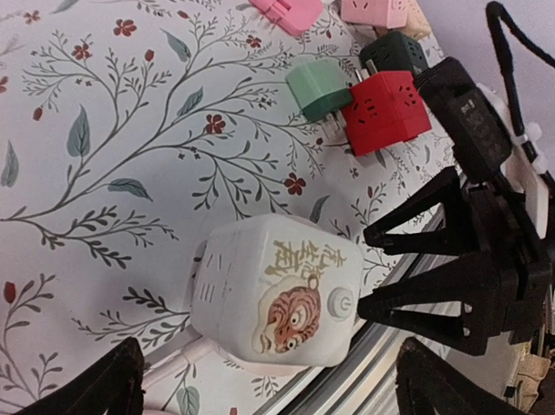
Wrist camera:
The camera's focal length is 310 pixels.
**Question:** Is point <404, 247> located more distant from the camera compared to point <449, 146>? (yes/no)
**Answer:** no

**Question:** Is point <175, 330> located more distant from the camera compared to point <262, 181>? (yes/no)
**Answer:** no

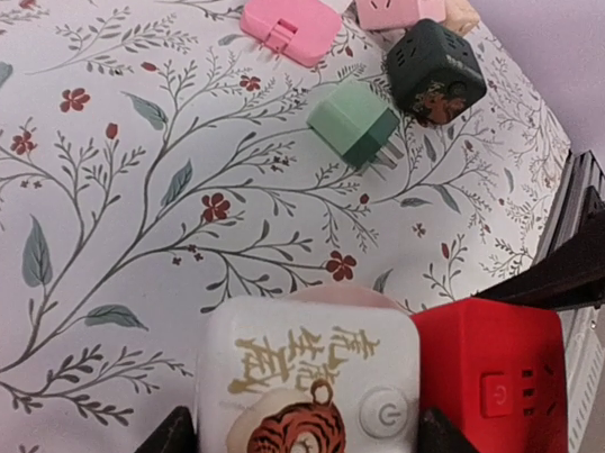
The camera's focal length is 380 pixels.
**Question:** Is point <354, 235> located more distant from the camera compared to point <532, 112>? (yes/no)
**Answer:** no

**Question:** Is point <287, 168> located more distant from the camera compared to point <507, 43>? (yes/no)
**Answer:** no

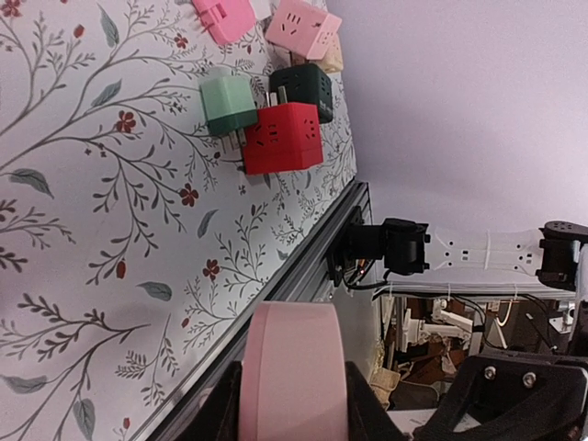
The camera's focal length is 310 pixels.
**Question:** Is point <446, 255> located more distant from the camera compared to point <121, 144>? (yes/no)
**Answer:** yes

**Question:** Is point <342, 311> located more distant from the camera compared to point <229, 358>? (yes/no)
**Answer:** yes

